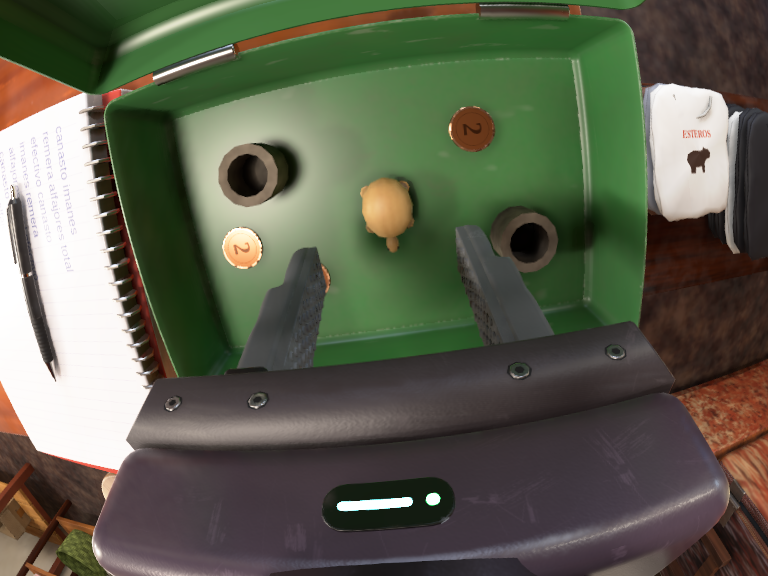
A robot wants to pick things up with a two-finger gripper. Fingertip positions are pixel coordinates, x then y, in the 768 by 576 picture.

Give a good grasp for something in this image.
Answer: [[246, 125], [269, 220]]

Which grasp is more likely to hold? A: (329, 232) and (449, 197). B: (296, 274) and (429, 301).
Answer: A

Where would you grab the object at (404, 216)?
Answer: [[344, 218], [432, 208]]

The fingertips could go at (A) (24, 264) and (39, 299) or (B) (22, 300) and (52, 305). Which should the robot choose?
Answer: B

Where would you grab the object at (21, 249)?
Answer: [[15, 269], [41, 264]]

